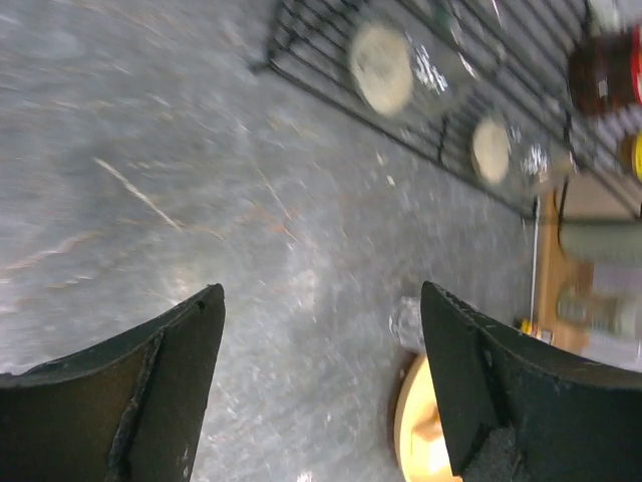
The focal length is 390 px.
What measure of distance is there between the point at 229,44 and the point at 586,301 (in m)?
0.573

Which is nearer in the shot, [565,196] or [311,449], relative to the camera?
[311,449]

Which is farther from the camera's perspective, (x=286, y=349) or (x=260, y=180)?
(x=286, y=349)

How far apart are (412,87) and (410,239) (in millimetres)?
151

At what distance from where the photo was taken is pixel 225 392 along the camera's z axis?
0.994 feet

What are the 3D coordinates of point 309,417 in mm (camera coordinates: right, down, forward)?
(-16, 157, 350)

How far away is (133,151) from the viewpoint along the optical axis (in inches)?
10.12

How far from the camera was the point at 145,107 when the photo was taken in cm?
26.0

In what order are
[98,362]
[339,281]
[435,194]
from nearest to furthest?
1. [98,362]
2. [339,281]
3. [435,194]

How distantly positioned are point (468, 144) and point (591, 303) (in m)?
0.311

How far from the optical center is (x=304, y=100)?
331 millimetres

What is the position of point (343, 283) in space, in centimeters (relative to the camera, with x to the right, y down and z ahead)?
(1.5, 3.9, 36.6)

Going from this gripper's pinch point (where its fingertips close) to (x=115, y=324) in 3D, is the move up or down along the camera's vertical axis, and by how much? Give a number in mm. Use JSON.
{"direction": "down", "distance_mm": 35}

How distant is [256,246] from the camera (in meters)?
0.312

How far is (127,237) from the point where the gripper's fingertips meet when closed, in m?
0.170

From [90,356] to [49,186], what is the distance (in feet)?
0.650

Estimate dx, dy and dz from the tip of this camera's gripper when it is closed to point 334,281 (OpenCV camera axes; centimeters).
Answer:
(0.9, 1.7, 21.1)

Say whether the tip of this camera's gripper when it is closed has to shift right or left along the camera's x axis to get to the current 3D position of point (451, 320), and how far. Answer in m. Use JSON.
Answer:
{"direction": "right", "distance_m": 0.038}

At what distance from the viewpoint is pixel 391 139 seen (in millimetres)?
390

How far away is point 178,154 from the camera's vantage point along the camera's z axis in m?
0.274

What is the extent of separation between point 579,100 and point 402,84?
0.450ft

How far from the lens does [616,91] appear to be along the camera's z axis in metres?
0.274

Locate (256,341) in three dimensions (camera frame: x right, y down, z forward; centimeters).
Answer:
(-5.7, 8.0, 31.6)

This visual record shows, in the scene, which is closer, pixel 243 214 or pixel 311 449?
pixel 243 214

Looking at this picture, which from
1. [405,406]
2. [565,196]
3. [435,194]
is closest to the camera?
[405,406]

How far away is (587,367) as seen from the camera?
70mm
